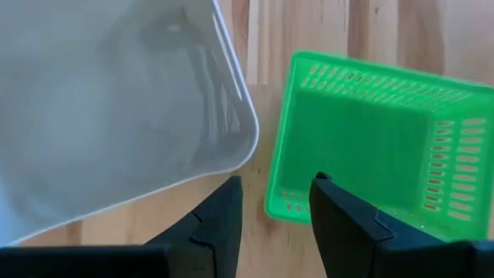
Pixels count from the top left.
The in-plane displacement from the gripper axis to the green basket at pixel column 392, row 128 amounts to 11.4 cm right and 2.1 cm down.
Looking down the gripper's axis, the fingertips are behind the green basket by 13.6 cm.
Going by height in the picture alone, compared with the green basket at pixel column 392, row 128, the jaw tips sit lower.
